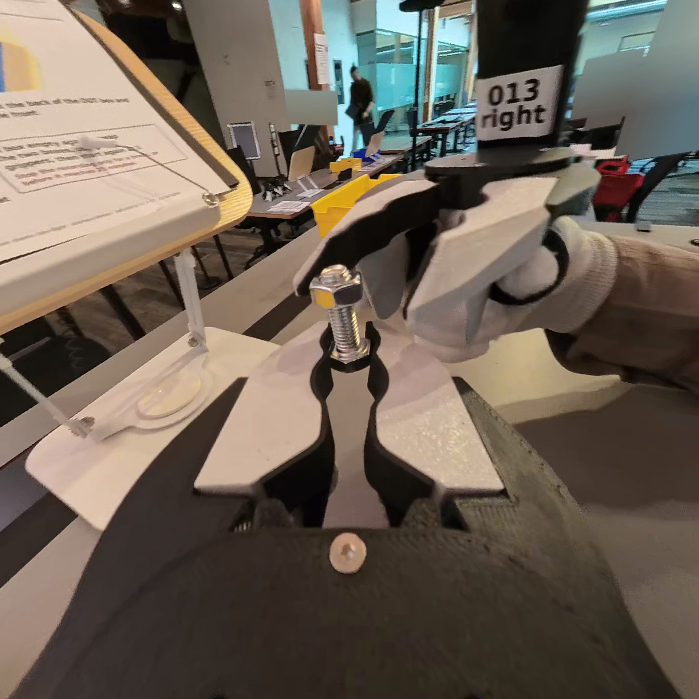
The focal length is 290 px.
depth from camera for the tilted board seen at column 94, row 151
Measure in cm. 22.3
What's the distance to the grey table seen at column 605, row 454 from the camera position, in cm? 23.0
Camera-to-person seen at column 361, row 109 range, in cm? 460.4
Determine whether the silver bolt seen at column 344, row 325 is positioned at a distance of less than 4.5cm from the camera. Reply YES or NO. NO
Range to the silver nut seen at column 335, row 290, in cm? 9.2
What's the range from the camera to pixel column 94, row 71, in cm? 24.6
Is pixel column 317, row 207 less than 40cm from the camera? Reply YES or NO. NO
